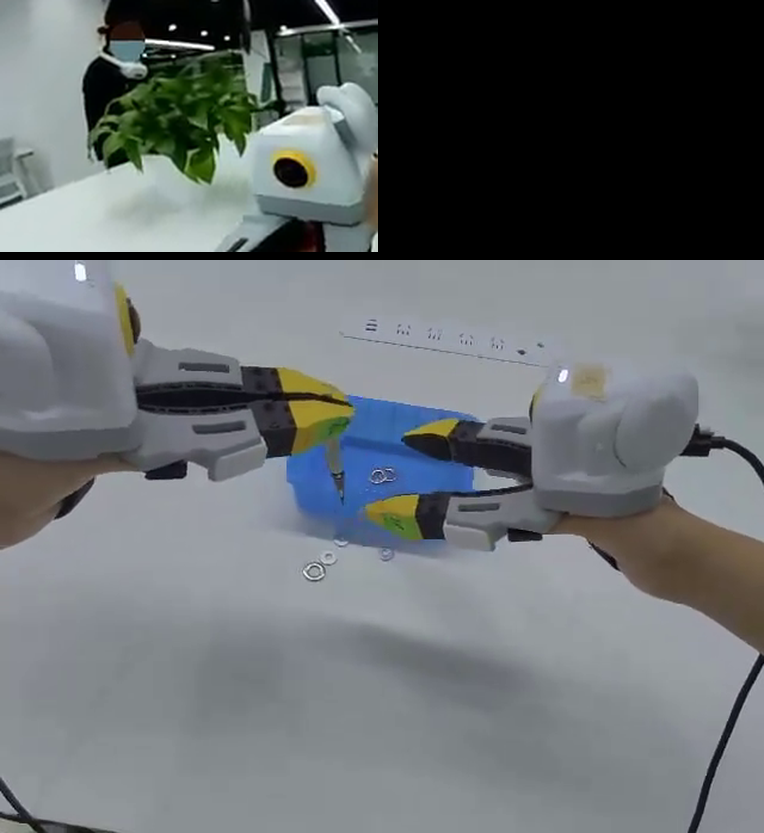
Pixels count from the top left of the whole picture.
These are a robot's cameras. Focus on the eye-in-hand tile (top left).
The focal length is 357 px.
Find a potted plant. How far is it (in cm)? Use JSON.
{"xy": [182, 117], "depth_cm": 74.2}
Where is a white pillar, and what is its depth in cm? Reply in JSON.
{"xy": [39, 81], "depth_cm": 302.8}
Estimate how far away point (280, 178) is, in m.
0.217
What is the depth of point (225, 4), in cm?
513.6
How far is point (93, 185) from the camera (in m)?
1.196
